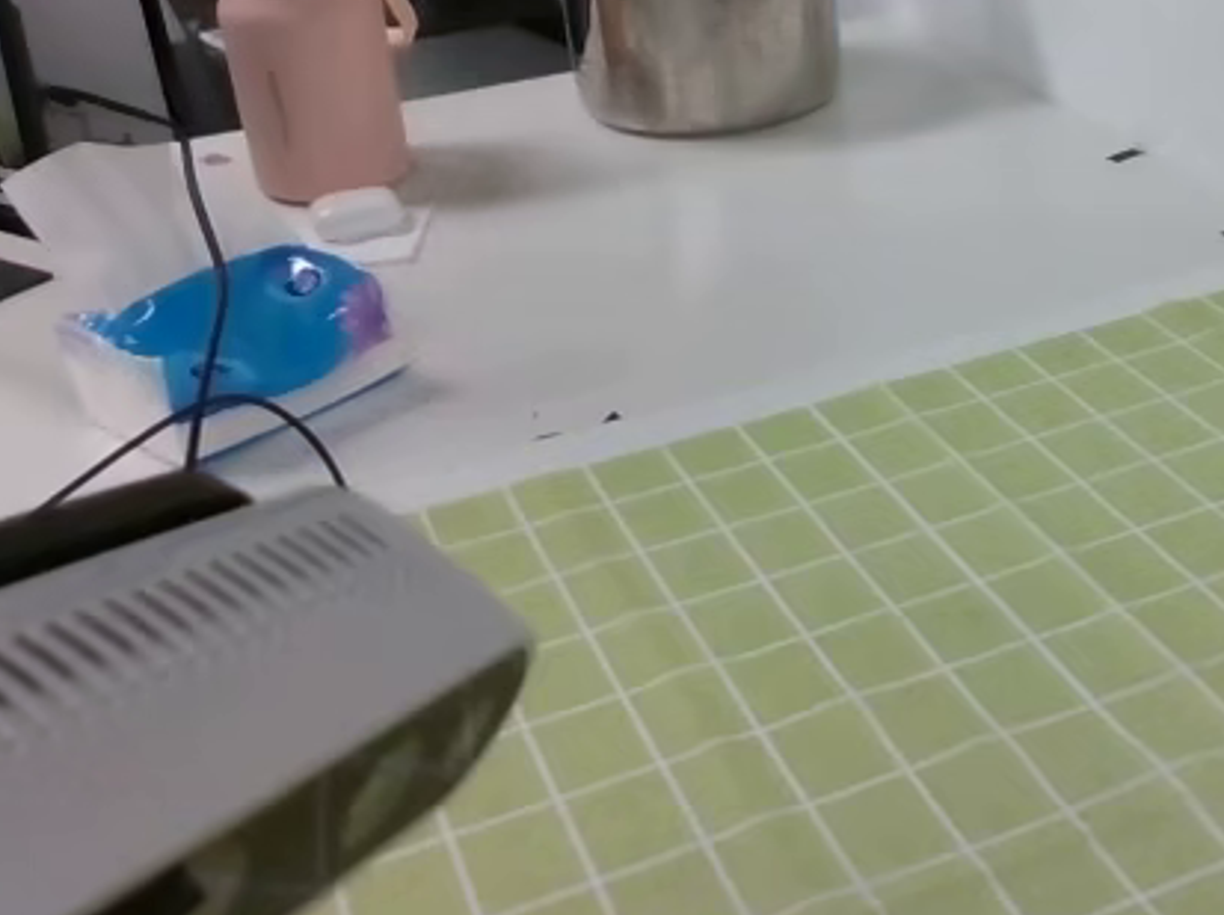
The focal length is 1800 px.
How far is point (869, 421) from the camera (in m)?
0.885
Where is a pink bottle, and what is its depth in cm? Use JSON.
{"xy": [315, 45], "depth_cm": 117.6}
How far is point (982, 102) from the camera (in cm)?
131.3
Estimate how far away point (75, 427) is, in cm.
93.1
